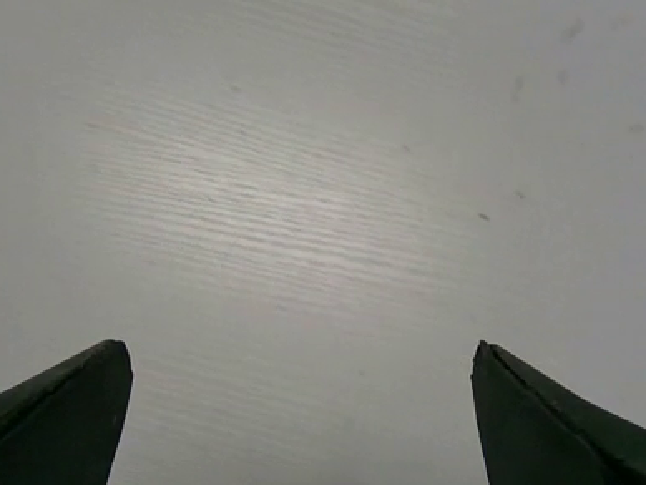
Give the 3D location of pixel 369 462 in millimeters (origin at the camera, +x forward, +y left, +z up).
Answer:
(307, -22, -106)

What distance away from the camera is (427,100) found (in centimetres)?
33.6

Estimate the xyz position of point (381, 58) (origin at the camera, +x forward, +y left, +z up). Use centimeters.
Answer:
(33.9, -3.0, 9.4)

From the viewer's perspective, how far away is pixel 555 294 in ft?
1.051

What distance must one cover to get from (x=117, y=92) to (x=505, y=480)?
282mm

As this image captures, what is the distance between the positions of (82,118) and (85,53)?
0.112 feet

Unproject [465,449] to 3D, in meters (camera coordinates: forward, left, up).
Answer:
(0.308, -0.069, -0.100)

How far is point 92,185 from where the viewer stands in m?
0.328

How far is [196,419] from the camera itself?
0.310m

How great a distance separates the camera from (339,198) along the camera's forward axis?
12.90 inches

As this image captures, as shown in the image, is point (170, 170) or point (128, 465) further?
point (170, 170)

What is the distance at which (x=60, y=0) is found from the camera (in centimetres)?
34.4

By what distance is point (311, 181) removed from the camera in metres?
0.329

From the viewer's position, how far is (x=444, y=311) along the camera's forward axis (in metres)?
0.319

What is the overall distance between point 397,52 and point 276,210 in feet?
0.337

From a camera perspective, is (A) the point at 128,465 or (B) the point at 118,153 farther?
(B) the point at 118,153

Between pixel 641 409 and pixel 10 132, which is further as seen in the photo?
pixel 10 132

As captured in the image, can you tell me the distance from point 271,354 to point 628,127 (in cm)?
21.5

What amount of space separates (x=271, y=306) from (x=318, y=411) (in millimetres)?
56

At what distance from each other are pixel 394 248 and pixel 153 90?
146mm

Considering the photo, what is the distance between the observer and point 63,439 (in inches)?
4.47
